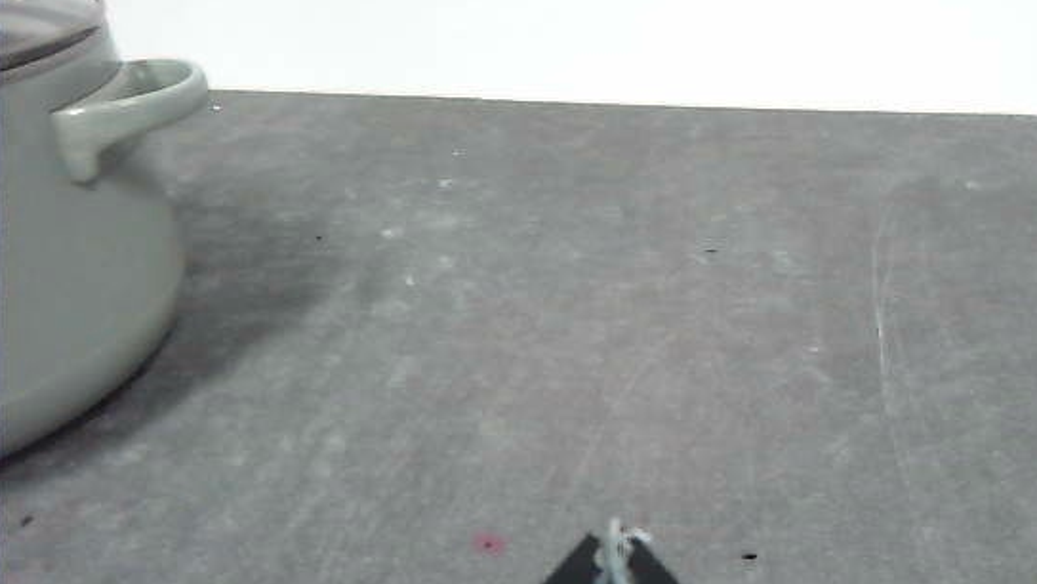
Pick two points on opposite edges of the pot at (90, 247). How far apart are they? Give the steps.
Real span ≈ 14.8 cm
Edges: (101, 0), (101, 397)
Apparent span = 397 − 0 = 397 px
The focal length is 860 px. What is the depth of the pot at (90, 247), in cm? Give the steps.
Distance from the camera = focal length × real span / apparent span = 860 × 14.8 / 397 = 32.1 cm
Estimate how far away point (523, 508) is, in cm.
31.4
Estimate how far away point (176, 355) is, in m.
0.388
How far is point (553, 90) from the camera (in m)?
0.721
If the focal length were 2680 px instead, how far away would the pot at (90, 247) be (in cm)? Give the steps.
Distance from the camera = focal length × real span / apparent span = 2680 × 14.8 / 397 = 99.9 cm
